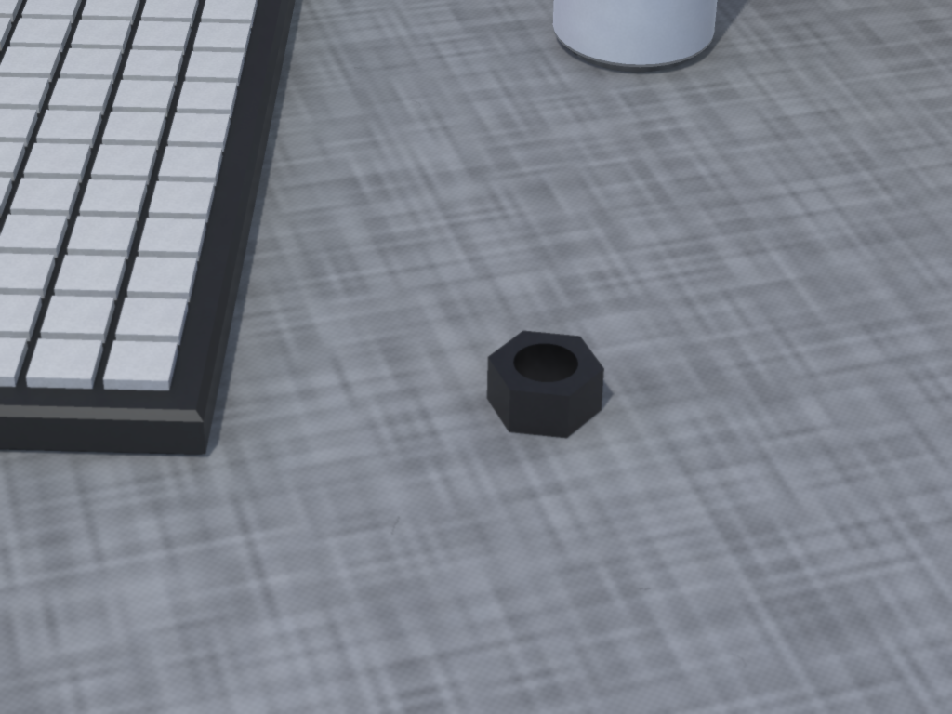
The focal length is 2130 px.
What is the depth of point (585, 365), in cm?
53.5
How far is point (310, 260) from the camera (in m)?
0.596
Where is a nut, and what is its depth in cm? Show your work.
Location: (545, 384)
Endpoints: (487, 378), (601, 389)
Apparent size = √((601 - 487)² + (389 - 378)²) = 115 px
Actual size ≈ 2.9 cm
Distance from the camera = focal length × actual size / apparent size = 2130 × 2.9 / 115 = 53.7 cm
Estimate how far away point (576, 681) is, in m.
0.465
